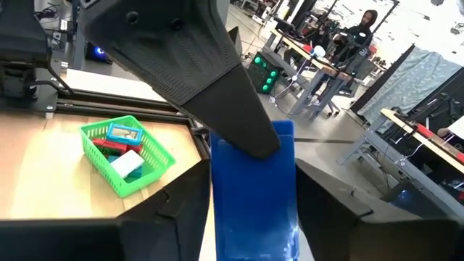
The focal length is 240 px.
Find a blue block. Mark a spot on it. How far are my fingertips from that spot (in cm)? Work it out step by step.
Where the fingertips would meet: pixel (254, 170), depth ≈ 10.9 cm
Blue block: pixel (254, 181), depth ≈ 9.6 cm
Ahead = object depth - fingertip depth = 9.6 - 10.9 = -1.3 cm
Right of the fingertips ≈ -0.1 cm
Down from the fingertips ≈ 0.2 cm
Straight-line distance = √(ahead² + right² + down²) = √((-1.3)² + (-0.1)² + 0.2²) = 1.3 cm
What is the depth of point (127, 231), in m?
0.037
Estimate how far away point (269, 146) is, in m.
0.093
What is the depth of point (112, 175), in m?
0.392
